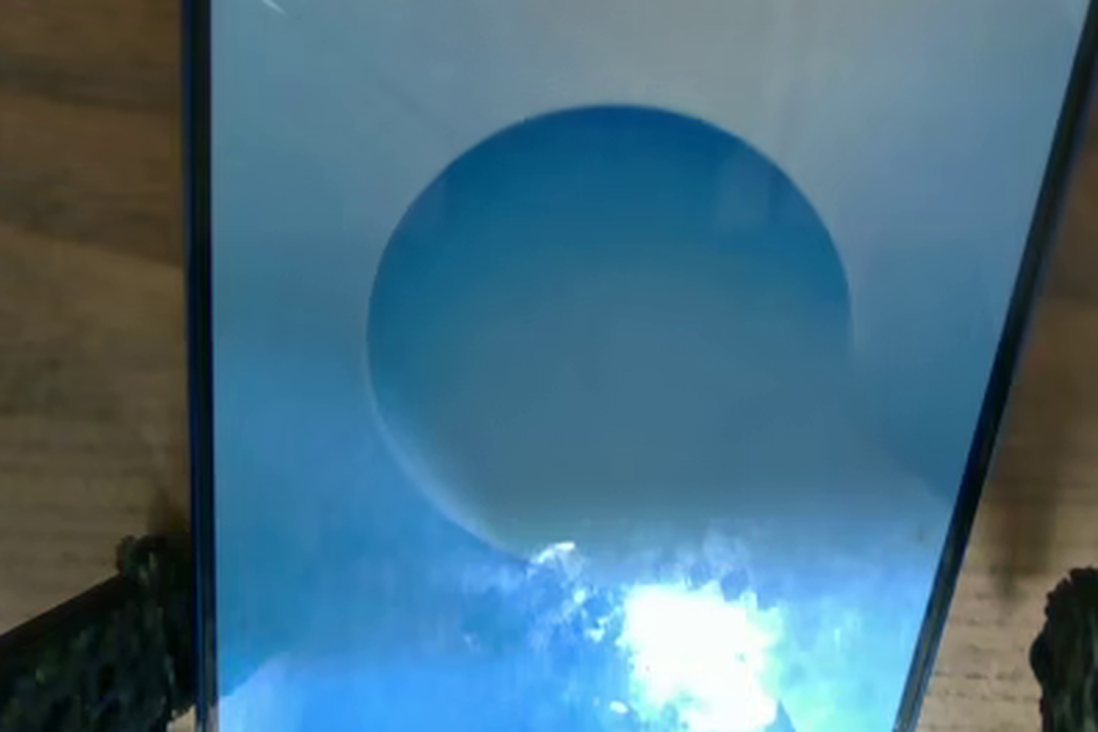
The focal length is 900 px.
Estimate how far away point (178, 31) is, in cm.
7.9
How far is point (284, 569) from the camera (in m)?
0.087
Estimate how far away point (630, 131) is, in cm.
7.7
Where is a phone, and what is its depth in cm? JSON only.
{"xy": [647, 62], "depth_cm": 7.5}
